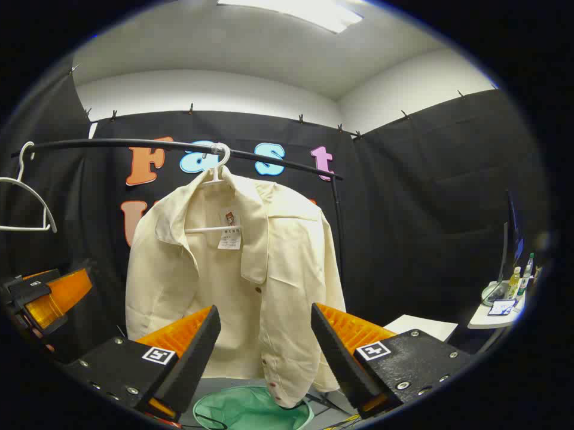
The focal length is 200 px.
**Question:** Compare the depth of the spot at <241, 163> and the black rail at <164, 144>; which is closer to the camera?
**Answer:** the black rail at <164, 144>

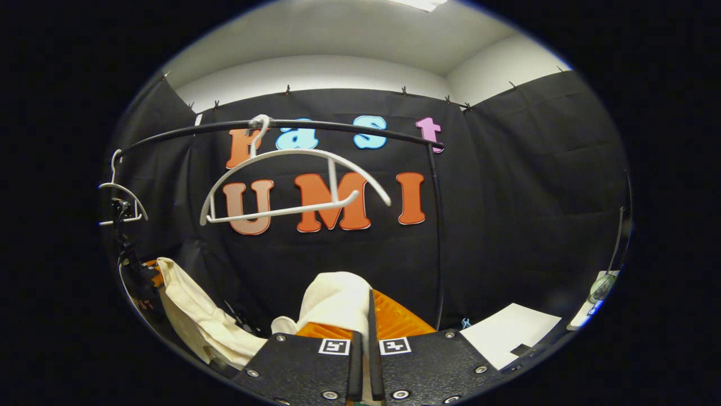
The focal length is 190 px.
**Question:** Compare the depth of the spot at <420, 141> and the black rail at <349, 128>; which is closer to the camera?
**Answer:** the black rail at <349, 128>

